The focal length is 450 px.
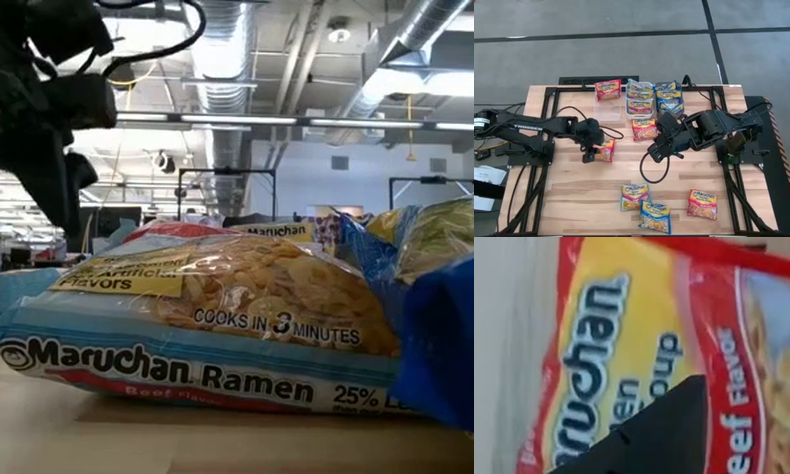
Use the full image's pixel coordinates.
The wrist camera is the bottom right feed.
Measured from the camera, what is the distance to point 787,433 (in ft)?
0.440

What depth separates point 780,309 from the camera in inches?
5.40

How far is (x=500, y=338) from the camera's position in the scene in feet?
0.615

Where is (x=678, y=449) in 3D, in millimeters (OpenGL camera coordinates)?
(8, -15, -76)

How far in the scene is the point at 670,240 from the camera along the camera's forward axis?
148 mm

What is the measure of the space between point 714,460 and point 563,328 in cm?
6.4

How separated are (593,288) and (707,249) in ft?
0.129

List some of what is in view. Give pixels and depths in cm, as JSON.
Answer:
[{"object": "packet", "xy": [768, 404], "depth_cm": 13.5}]

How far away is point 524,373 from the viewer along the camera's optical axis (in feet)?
0.608

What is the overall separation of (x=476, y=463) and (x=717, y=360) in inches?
3.95

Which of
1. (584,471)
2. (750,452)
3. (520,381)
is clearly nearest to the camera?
(584,471)

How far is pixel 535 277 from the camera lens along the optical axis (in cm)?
18.8

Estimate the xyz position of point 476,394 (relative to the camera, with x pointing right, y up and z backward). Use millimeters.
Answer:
(-56, -14, -187)

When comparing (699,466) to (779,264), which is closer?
(699,466)

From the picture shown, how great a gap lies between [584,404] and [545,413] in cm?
1.3

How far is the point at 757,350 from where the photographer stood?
137 mm

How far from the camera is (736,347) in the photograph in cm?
13.9

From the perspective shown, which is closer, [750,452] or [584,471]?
[584,471]
